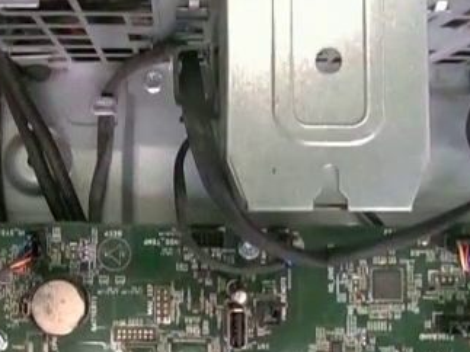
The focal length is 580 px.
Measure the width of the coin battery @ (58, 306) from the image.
0.02 m
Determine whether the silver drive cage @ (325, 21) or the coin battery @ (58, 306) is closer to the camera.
the silver drive cage
